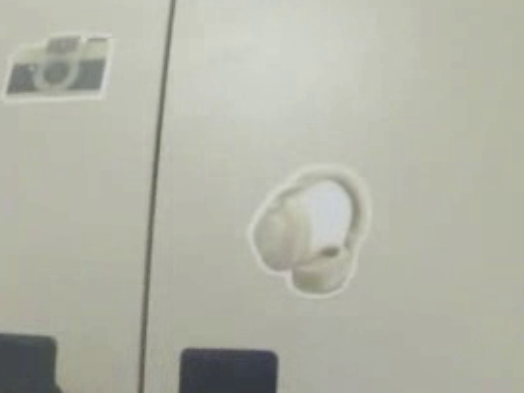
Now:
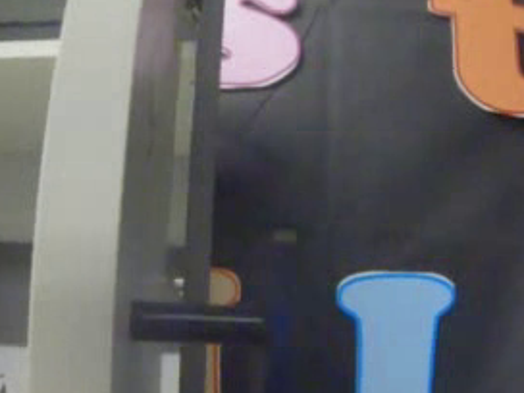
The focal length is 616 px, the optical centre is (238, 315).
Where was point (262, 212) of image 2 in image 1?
out of view
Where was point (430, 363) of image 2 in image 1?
out of view
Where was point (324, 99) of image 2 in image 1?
out of view
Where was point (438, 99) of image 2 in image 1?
out of view
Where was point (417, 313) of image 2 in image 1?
out of view
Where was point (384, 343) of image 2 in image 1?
out of view
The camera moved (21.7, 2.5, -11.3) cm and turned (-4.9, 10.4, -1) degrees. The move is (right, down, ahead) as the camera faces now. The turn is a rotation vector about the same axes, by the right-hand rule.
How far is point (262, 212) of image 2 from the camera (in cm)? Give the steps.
In image 1: out of view, so can't triangulate
Depth by eye ≈ 86.4 cm
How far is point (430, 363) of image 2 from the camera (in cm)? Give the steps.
In image 1: out of view, so can't triangulate
Depth by eye ≈ 84.0 cm
